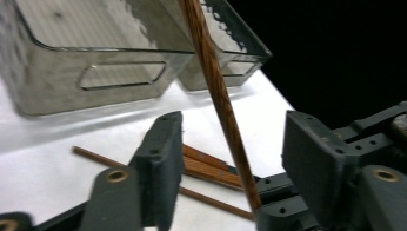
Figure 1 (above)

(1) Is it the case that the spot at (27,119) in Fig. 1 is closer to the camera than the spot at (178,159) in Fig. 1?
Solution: nope
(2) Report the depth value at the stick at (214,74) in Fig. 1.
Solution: That's 9.7 centimetres.
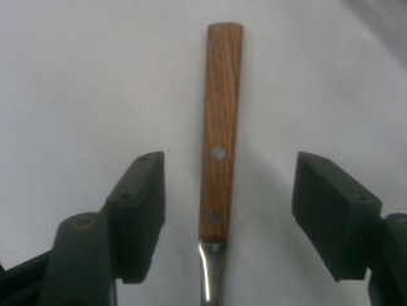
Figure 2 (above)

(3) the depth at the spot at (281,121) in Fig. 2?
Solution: 13.1 centimetres from the camera.
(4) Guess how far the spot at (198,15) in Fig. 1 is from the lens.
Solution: The spot at (198,15) in Fig. 1 sits about 8.8 centimetres away.
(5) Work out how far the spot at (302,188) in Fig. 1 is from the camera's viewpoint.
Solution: Roughly 9.1 centimetres.
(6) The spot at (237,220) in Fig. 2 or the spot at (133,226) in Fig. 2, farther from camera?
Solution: My answer is the spot at (237,220) in Fig. 2.
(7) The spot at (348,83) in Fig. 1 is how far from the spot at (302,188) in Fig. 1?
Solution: My estimate is 107.1 centimetres.
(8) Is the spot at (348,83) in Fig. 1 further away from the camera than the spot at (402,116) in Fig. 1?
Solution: yep
